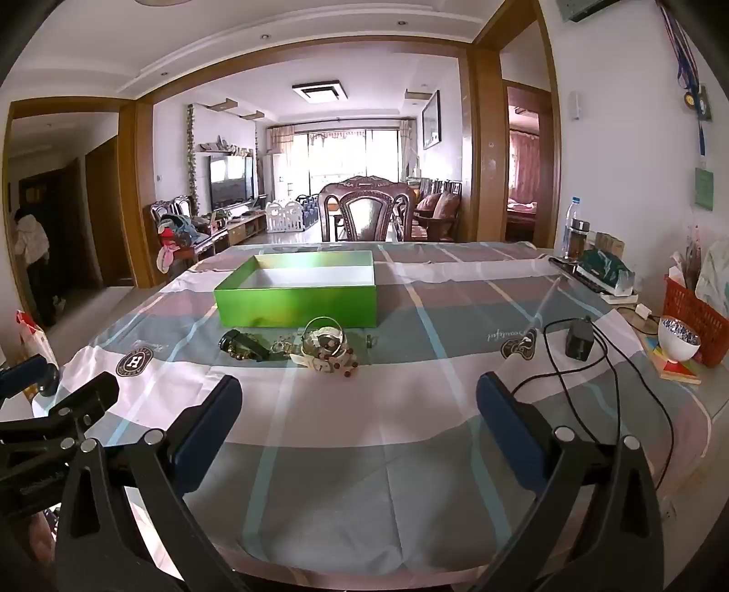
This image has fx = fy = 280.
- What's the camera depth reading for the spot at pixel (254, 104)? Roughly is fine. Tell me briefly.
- About 3.9m.
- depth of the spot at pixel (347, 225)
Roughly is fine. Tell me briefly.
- Around 1.3m.
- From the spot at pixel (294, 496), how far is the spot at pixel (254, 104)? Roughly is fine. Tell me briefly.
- 5.5m
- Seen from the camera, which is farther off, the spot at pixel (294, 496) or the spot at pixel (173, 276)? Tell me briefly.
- Farther: the spot at pixel (173, 276)
